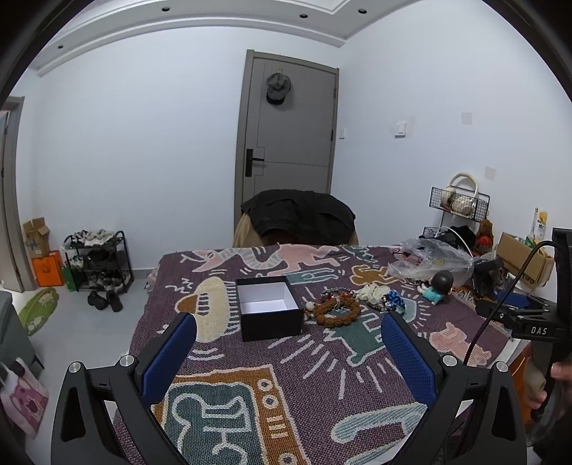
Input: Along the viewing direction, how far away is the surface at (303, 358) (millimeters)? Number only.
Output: 318
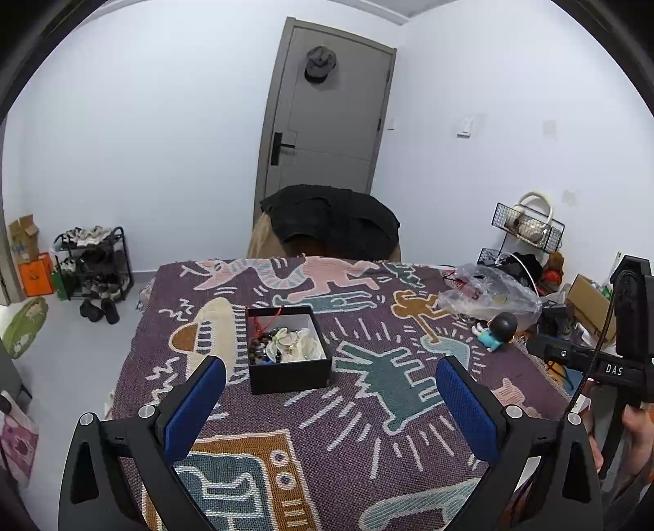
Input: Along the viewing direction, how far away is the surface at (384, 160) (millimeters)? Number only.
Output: 1673
